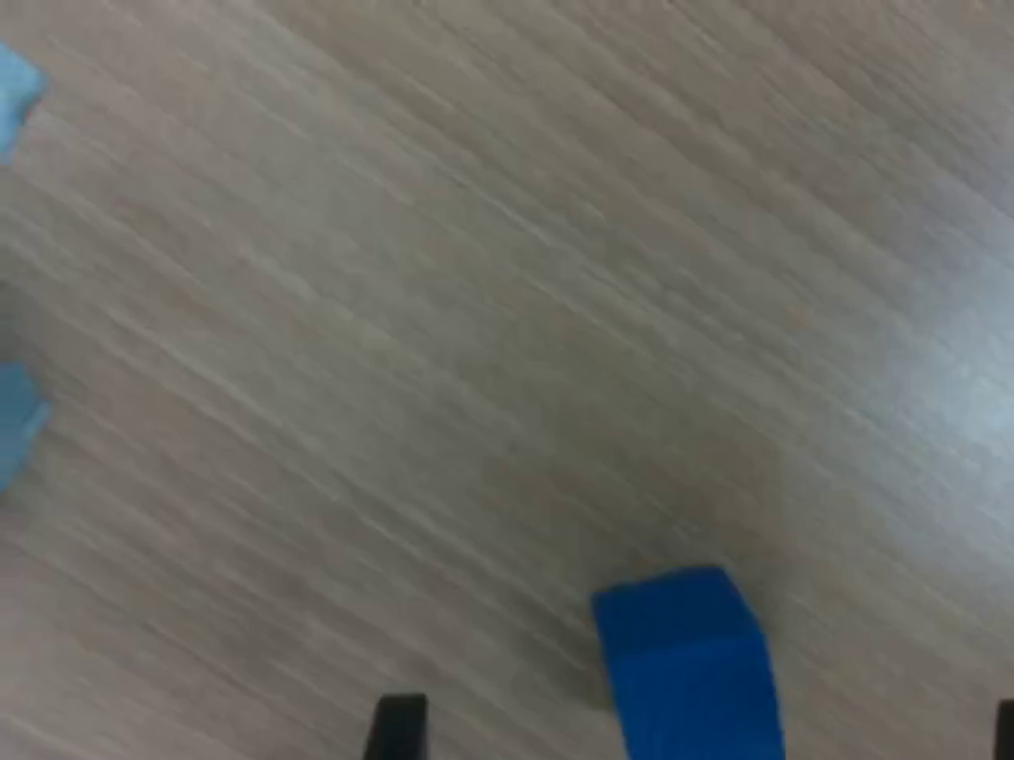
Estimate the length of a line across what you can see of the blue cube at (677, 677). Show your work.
True size: about 2.5 cm
Endpoints: (614, 692), (767, 656)
Size in pixels = sqrt((767 - 614)^2 + (692 - 656)^2) = 157 px
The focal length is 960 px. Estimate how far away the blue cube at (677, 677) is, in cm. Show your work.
Depth = focal length * true size / size in pixels = 960 * 2.5 / 157 = 15.3 cm
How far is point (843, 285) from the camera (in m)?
0.17
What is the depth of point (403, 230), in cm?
16.4
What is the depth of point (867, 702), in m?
0.19
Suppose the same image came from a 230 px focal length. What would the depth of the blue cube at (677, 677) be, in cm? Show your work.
Depth = focal length * true size / size in pixels = 230 * 2.5 / 157 = 3.7 cm
